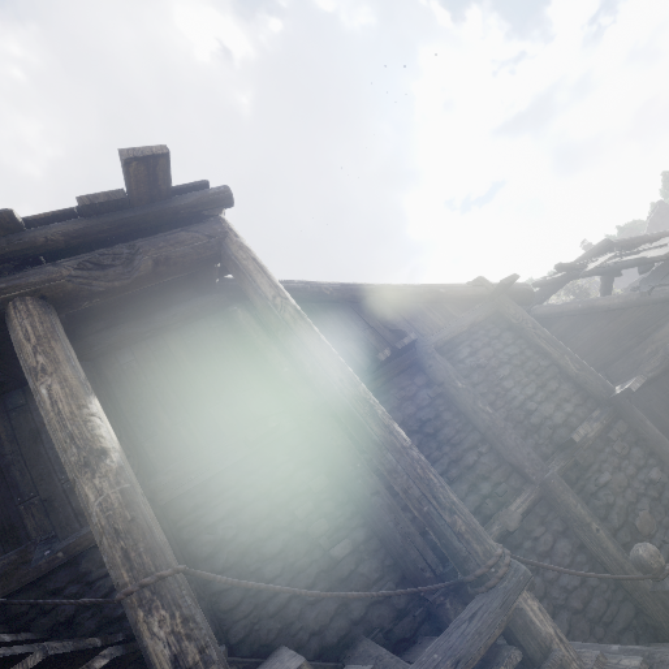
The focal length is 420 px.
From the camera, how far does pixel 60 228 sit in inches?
187

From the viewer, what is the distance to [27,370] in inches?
161

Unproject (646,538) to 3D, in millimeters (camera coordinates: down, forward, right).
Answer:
(3139, 6212, 4822)

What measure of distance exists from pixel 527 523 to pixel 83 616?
5.74 meters

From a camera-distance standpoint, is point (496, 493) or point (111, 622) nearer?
point (111, 622)

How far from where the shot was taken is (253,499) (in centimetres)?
581

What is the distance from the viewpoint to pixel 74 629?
16.0ft

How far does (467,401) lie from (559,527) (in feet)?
7.33

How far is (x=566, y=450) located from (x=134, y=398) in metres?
6.86

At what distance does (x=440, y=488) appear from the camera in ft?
13.0

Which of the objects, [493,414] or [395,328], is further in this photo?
[395,328]

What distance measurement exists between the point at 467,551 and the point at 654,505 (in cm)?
499

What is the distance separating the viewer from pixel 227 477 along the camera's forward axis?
592 cm

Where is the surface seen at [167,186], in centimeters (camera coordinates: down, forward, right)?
(-176, 504, -196)

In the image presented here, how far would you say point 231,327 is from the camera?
23.7 ft

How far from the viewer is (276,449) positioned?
20.4 feet

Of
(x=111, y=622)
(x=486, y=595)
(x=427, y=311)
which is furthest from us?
(x=427, y=311)

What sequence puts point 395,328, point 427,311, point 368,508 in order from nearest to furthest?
1. point 368,508
2. point 395,328
3. point 427,311

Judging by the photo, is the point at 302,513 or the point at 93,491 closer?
the point at 93,491

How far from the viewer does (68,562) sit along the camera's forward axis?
17.0 ft

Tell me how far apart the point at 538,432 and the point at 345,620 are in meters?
4.18

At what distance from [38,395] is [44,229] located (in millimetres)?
1880

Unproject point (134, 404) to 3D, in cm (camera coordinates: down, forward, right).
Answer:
(99, 625, -283)
